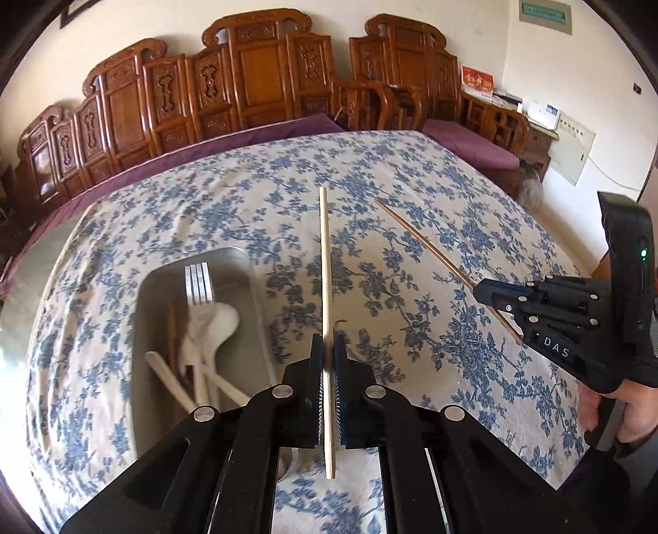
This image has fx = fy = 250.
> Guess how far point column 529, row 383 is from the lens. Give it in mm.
187 millimeters from the camera.
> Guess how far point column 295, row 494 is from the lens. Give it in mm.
142 millimeters from the camera.
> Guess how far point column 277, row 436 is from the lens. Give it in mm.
67 millimeters from the camera.
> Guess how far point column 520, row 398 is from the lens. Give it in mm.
179 millimeters from the camera.
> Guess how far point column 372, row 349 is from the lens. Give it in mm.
225 millimeters from the camera.
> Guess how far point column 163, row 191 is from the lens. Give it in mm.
430 millimeters from the camera.
